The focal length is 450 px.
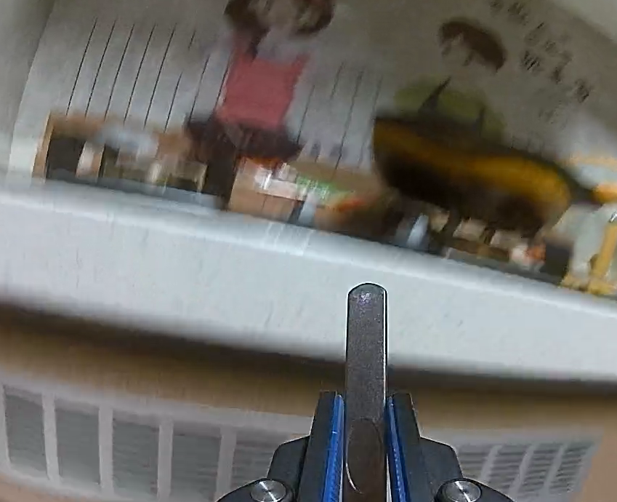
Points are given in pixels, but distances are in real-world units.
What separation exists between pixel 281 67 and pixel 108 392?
692mm

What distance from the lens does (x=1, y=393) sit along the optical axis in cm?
21.6

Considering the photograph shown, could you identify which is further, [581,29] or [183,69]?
[581,29]

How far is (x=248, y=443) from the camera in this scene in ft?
0.808

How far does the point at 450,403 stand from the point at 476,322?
67 millimetres

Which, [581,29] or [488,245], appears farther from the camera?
[581,29]

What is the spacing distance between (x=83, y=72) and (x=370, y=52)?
1.791ft

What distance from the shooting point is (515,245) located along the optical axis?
0.533 metres

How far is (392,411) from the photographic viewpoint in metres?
0.107

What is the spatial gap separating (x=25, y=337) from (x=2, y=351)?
2.0cm

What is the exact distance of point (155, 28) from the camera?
0.728 metres

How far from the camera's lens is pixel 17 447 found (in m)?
0.220

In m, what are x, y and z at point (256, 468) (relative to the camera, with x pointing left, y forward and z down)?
(0.034, 0.249, 0.131)

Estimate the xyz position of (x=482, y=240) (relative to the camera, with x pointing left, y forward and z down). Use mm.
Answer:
(-211, 516, -15)

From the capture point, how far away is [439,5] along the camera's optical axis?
810mm

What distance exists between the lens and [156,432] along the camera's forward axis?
9.30 inches

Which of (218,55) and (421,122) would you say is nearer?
(421,122)
